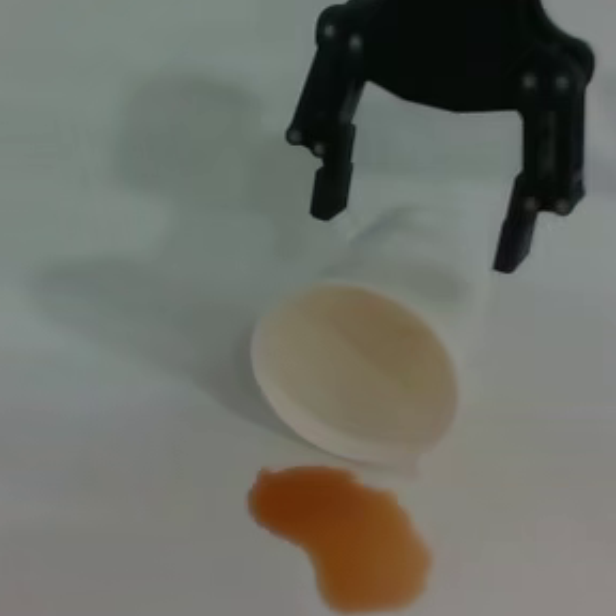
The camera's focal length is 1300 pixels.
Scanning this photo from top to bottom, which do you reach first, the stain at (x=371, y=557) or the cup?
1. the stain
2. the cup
2
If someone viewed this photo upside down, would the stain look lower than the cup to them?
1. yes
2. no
2
